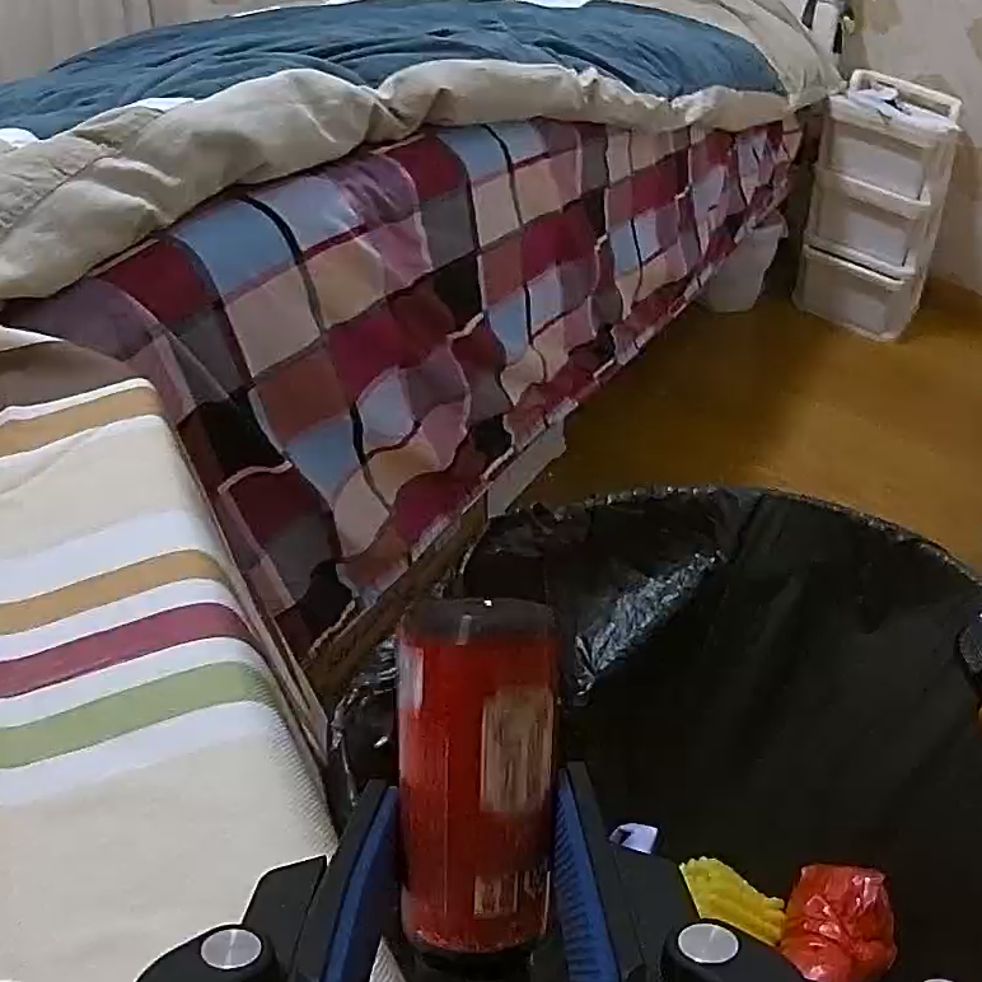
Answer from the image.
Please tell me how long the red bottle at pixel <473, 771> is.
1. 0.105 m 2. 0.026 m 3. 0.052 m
3

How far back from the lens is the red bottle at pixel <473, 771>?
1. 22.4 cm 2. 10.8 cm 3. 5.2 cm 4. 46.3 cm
2

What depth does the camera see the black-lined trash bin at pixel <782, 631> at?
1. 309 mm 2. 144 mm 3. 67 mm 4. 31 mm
1

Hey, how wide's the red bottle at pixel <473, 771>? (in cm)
2.3 cm

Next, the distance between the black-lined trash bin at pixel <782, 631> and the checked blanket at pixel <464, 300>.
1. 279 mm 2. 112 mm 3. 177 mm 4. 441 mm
4

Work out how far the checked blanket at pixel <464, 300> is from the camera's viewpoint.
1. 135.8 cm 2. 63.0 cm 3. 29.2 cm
2

